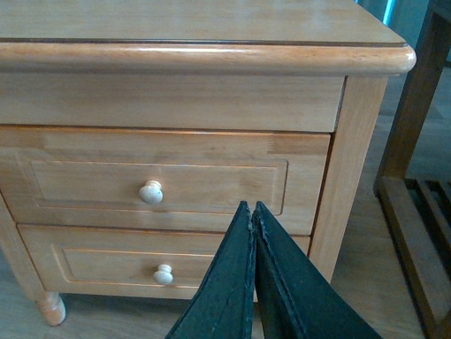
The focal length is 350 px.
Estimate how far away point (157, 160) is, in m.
0.367
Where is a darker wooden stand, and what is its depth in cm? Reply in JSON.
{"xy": [442, 224], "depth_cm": 66.8}
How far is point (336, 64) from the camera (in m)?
0.291
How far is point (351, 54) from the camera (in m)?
0.288
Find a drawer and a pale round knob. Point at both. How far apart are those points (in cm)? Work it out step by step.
Drawer: at (59, 175), depth ≈ 38.6 cm
Pale round knob: at (149, 193), depth ≈ 36.9 cm
Difference in the image plane ≈ 10.4 cm
Depth difference = 38.6 - 36.9 = 1.7 cm
Total distance = √(difference in the image plane² + depth difference²) = √(10.4² + 1.7²) = 10.5 cm
